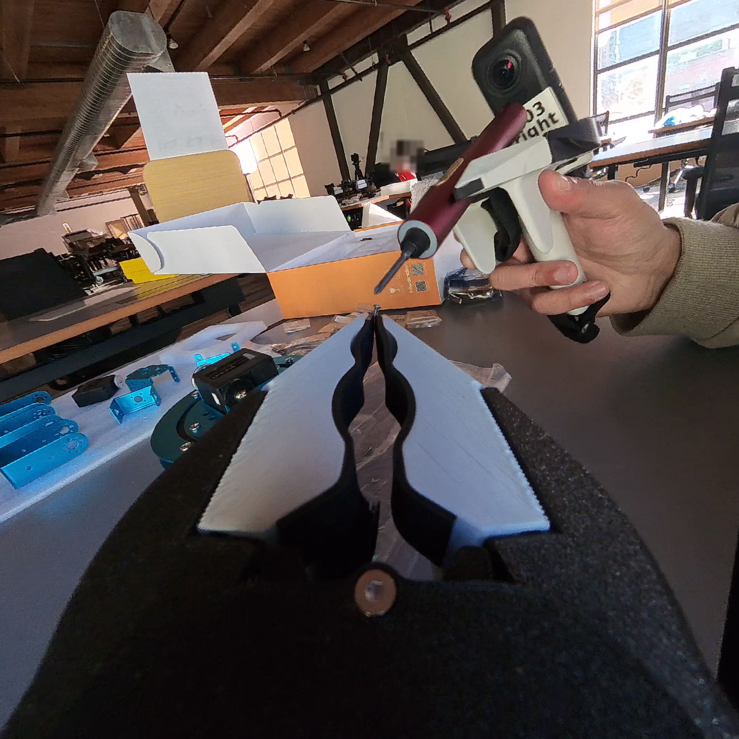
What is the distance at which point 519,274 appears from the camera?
24.9 centimetres

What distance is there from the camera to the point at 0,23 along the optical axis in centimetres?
382.5

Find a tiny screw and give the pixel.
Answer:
(376, 307)

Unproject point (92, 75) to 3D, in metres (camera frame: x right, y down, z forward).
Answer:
(-3.100, -3.306, 4.084)

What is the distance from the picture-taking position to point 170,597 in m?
0.06

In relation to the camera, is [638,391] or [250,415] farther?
[638,391]

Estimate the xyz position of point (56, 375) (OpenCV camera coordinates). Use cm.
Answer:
(-92.9, 1.1, 113.2)

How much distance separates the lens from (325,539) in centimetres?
7.3

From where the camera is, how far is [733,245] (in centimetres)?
24.7

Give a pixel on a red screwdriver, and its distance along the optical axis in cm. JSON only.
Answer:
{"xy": [437, 209], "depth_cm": 17.0}

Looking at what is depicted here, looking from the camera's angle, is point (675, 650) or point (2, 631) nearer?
point (675, 650)

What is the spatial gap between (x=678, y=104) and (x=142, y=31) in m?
5.91

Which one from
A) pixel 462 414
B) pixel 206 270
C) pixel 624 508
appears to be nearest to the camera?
pixel 462 414

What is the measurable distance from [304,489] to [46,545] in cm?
33.2

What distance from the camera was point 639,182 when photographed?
13.295ft

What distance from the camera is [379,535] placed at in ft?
0.73

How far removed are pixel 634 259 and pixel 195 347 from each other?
23.25 inches

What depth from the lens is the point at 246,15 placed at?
450.3 centimetres

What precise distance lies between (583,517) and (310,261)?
0.71m
